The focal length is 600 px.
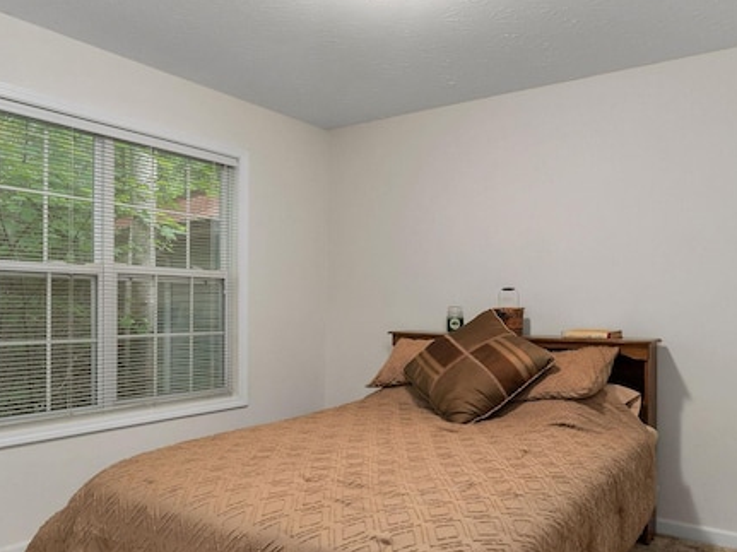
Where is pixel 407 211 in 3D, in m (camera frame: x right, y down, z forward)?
(0.26, -0.42, 3.91)

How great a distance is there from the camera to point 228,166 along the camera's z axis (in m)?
3.77

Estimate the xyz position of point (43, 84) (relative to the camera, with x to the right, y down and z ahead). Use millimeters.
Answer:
(-1462, -863, 2898)

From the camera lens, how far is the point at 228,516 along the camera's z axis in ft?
4.99

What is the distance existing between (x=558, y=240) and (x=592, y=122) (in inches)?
25.5

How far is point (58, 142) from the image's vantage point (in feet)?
9.90

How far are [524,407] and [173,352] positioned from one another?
203 centimetres

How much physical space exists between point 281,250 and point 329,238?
0.45 metres

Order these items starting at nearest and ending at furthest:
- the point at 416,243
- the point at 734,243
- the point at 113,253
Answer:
the point at 734,243, the point at 113,253, the point at 416,243

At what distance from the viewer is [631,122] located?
9.92 feet

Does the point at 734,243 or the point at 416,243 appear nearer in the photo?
the point at 734,243

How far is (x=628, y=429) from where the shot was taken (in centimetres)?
237

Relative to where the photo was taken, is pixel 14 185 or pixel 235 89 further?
pixel 235 89

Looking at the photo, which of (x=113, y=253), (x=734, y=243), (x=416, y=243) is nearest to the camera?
(x=734, y=243)

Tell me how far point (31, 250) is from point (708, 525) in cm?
344

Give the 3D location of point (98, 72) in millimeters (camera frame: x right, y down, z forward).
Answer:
(-1306, -987, 3096)

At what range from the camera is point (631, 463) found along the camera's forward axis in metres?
2.12

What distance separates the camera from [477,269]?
357cm

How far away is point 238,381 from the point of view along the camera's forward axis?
3.72 m

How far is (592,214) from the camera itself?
3132 millimetres

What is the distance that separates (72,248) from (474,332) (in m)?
2.00

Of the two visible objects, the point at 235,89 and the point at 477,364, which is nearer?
the point at 477,364

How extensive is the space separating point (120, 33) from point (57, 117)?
1.62 feet
